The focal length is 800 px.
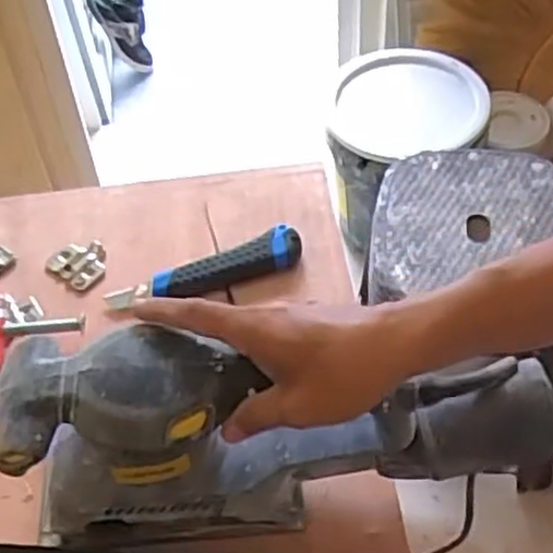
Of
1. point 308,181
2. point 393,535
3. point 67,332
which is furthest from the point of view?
point 308,181

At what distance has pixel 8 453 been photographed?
44.7 cm

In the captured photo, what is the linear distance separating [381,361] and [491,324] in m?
0.059

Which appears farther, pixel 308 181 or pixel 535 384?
pixel 308 181

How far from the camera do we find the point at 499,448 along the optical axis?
51.3cm

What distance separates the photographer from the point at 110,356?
45.4 centimetres

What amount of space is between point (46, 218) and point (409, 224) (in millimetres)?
561

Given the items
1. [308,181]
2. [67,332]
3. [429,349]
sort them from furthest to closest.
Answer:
[308,181] → [67,332] → [429,349]

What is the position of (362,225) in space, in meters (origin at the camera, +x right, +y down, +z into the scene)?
(0.172, -0.103, 1.594)

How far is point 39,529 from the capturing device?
1.799ft

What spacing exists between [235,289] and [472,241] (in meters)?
0.532

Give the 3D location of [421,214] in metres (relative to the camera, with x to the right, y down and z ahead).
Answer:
(0.208, -0.089, 1.143)

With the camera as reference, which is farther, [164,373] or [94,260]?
[94,260]

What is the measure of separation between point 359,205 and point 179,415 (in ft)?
3.605

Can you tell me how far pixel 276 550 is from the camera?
54.6 cm

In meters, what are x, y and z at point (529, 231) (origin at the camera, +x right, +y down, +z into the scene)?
(0.352, -0.062, 1.113)

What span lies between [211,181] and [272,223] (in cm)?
7.4

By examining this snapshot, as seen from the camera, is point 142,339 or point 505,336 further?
point 142,339

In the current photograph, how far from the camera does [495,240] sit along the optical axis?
111.1 cm

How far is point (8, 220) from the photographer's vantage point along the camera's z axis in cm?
73.6

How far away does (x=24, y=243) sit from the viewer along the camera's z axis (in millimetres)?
722

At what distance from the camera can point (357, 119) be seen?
5.173 feet

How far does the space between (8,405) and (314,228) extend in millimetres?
353
